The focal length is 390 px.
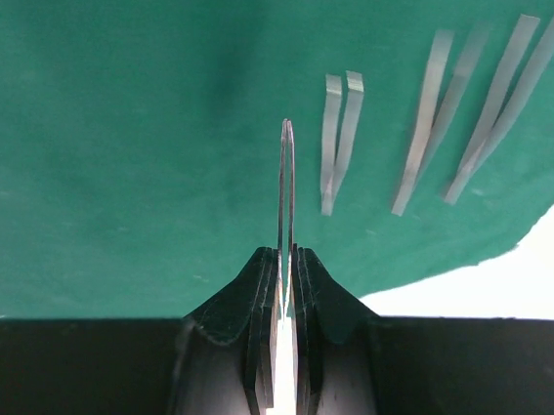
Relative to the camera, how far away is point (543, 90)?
19.6cm

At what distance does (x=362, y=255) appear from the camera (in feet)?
1.014

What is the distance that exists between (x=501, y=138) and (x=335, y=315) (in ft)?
0.656

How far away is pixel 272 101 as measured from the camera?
0.503 ft

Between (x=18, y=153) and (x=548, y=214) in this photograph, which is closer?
(x=18, y=153)

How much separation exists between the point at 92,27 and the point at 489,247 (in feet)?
1.304

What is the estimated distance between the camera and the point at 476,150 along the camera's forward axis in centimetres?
22.7

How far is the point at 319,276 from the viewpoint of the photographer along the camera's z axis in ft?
0.343

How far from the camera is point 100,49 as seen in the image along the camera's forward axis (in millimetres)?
117

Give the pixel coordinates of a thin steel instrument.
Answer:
[286, 191]

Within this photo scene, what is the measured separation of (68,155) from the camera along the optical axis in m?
0.147

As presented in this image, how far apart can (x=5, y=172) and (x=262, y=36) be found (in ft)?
0.357

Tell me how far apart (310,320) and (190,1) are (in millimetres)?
97

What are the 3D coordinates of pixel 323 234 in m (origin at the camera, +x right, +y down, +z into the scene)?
(0.032, 0.018, 0.261)

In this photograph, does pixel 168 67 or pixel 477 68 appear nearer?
pixel 168 67

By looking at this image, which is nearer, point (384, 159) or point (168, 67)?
point (168, 67)

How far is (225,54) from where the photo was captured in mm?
130

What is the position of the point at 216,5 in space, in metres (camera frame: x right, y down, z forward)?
(-0.018, -0.062, 0.116)
